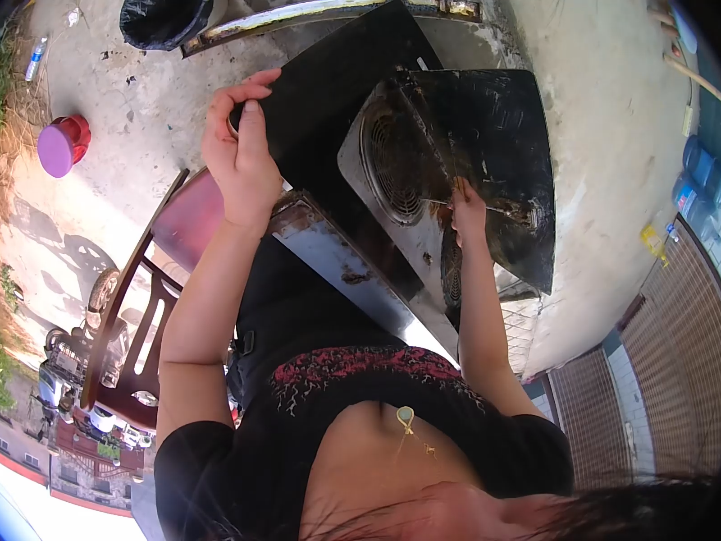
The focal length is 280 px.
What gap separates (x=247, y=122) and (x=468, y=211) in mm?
360

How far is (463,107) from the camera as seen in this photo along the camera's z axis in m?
0.390

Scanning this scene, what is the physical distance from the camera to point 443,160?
0.627 metres

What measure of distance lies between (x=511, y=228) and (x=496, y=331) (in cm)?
32.5

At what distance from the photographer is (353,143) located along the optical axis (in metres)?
0.377

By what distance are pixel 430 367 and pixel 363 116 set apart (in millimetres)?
370

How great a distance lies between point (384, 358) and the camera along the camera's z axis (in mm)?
256

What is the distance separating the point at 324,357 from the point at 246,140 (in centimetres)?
19.8

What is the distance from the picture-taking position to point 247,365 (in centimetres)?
39.3

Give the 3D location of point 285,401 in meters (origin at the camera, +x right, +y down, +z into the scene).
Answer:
(-0.058, 0.104, 0.197)

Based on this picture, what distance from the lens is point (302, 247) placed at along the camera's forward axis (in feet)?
0.903

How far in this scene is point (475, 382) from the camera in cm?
36.2

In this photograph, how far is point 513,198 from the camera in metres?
0.489

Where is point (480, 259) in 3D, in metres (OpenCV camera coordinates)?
(0.188, -0.017, 0.407)

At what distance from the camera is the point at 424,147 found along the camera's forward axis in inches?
22.64

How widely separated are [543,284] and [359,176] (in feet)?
1.922

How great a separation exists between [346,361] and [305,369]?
0.038 m

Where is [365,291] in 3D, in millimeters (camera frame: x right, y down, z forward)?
(6, 25, 333)
